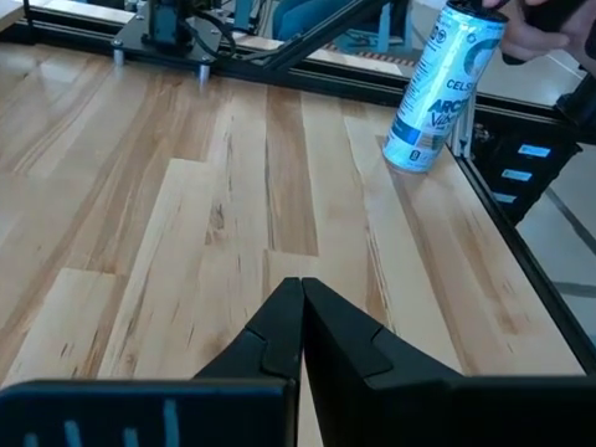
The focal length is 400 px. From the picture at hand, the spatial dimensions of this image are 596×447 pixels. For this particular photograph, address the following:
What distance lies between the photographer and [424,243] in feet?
1.171

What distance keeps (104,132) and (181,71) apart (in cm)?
17.8

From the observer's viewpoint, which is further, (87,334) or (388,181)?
(388,181)

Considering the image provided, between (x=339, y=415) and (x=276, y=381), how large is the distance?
0.137 ft

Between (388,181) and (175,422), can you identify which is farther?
(388,181)

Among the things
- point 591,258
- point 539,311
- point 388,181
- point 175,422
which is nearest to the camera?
point 175,422

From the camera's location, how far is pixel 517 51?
367 millimetres

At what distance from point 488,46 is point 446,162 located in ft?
0.487

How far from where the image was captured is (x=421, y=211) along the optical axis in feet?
1.287

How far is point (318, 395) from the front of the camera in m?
0.086

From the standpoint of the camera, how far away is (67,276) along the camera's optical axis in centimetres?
24.5

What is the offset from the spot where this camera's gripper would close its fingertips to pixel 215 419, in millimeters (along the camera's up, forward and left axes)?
(3, -75, 9)

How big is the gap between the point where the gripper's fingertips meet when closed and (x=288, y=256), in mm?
197

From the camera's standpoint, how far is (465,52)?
35.9 cm

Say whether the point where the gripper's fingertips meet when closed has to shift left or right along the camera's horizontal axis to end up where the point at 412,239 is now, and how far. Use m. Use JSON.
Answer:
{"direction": "right", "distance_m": 0.098}

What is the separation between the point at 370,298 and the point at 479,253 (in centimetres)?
13.0

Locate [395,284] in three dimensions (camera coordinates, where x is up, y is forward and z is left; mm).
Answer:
(-47, 310, -73)

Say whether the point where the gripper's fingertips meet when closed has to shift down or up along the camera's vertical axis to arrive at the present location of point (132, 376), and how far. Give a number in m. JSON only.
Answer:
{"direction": "down", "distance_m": 0.063}

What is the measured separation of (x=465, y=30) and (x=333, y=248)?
0.216 meters

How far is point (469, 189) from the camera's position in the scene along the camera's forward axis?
17.51 inches

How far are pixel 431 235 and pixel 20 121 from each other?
392 millimetres

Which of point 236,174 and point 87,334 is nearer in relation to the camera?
point 87,334

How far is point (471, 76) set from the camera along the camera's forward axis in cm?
37.4

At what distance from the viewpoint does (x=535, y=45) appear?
0.359 metres

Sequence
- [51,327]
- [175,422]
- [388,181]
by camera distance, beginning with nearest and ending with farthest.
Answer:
[175,422], [51,327], [388,181]

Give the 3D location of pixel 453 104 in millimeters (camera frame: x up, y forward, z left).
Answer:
(111, 390, -146)

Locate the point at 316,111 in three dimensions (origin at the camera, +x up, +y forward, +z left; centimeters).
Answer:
(14.0, 50.7, -2.1)
